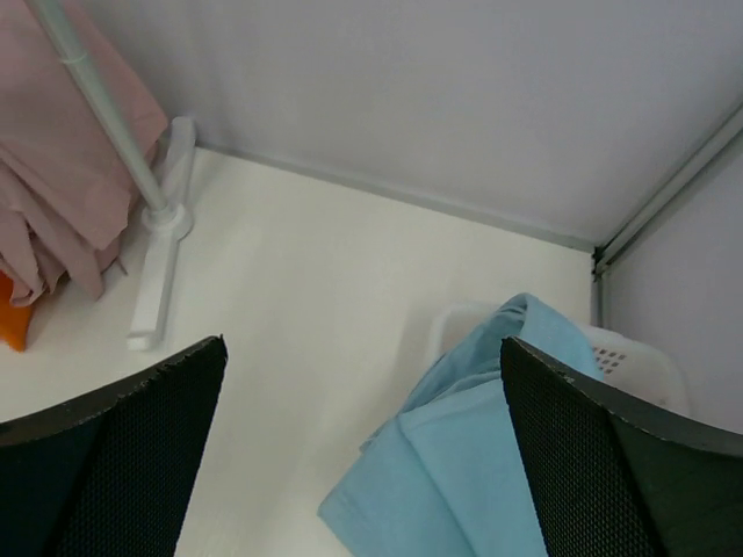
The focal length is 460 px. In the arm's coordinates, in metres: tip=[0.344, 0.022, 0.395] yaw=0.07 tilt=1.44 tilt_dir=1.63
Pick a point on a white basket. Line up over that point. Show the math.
White basket: pixel (635, 368)
Spot straight below the gripper: (325, 497)
Error right in the picture ≈ 0.318 m
Error up in the picture ≈ 0.117 m
Picture right, in the arm's axes = (cos(yaw), sin(yaw)) = (cos(0.07), sin(0.07)) = (0.998, 0.070)
Picture up, in the arm's axes = (-sin(yaw), cos(yaw)) = (-0.070, 0.998)
Move = error right × picture right + error up × picture up = 0.318 × (0.998, 0.070) + 0.117 × (-0.070, 0.998) = (0.309, 0.139) m
Goal = tip + move = (0.344, 0.022) + (0.309, 0.139) = (0.653, 0.161) m
Length of the move = √(0.309² + 0.139²) = 0.339 m
Lined up before the move (within 0.02 m)? 0.339 ≥ 0.02, so no
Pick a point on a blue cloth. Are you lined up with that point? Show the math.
Blue cloth: pixel (437, 486)
Spot straight below the gripper: (325, 497)
Error right in the picture ≈ 0.087 m
Error up in the picture ≈ -0.005 m (measured in the arm's xy plane; from this camera angle, the point appears above the landing spot)
Picture right, in the arm's axes = (cos(yaw), sin(yaw)) = (cos(0.07), sin(0.07)) = (0.998, 0.070)
Picture up, in the arm's axes = (-sin(yaw), cos(yaw)) = (-0.070, 0.998)
Move = error right × picture right + error up × picture up = 0.087 × (0.998, 0.070) + (-0.005) × (-0.070, 0.998) = (0.087, 0.001) m
Goal = tip + move = (0.344, 0.022) + (0.087, 0.001) = (0.431, 0.023) m
Length of the move = √(0.087² + 0.001²) = 0.087 m
Lined up (within 0.02 m)? 0.087 ≥ 0.02, so no
